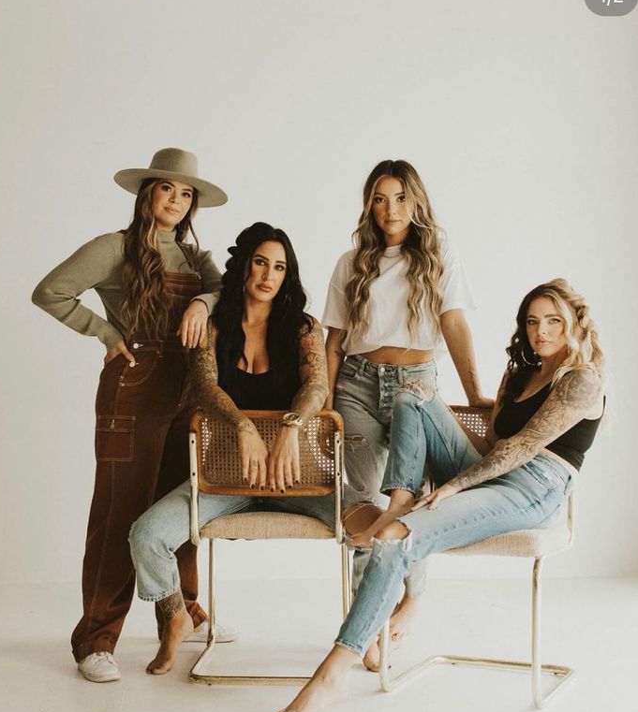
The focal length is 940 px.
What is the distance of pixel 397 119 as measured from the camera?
4562mm

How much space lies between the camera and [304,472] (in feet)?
9.26

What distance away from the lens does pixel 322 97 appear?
454 cm

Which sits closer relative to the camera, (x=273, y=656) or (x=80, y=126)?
(x=273, y=656)

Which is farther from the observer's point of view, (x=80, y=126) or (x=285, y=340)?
(x=80, y=126)

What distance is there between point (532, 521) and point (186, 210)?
158cm

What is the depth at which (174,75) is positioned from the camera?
14.7 ft

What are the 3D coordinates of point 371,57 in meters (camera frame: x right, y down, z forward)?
(0.25, -1.45, 4.56)

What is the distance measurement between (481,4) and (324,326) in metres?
2.23

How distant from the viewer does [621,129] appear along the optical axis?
4651mm

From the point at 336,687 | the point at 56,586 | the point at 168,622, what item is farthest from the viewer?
the point at 56,586

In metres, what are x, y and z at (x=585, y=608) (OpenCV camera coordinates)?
(1.15, 1.09, 4.06)

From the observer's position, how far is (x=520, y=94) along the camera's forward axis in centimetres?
462

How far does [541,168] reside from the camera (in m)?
4.62

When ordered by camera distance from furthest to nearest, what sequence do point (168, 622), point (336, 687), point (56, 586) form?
point (56, 586)
point (168, 622)
point (336, 687)

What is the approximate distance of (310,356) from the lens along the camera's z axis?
3021 millimetres

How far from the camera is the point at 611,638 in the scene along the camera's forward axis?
3613mm

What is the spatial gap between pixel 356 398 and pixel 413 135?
1.90m

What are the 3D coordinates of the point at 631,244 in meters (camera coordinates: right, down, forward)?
(1.55, -0.55, 4.67)

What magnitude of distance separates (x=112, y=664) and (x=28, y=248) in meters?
2.14

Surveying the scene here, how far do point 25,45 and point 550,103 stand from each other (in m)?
2.53

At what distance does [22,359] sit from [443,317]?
222 centimetres
